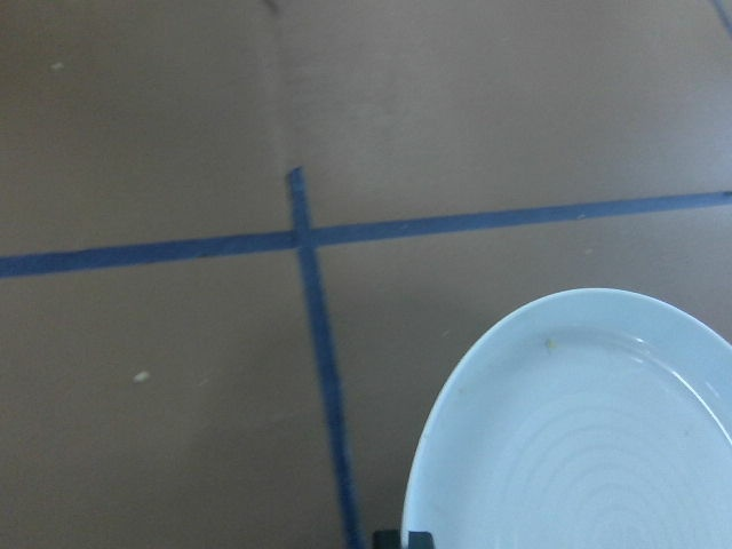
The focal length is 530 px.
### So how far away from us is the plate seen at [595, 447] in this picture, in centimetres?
Depth: 22.2 cm.

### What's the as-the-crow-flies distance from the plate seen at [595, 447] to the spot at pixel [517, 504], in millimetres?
Looks like 42 mm.

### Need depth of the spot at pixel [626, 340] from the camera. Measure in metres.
Its depth is about 0.236 m.

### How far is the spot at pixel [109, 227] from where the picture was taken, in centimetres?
Its depth is about 24.8 cm.

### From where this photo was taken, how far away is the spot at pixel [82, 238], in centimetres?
24.4 cm, roughly.

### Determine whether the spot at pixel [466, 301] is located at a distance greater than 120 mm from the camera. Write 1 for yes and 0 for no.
1

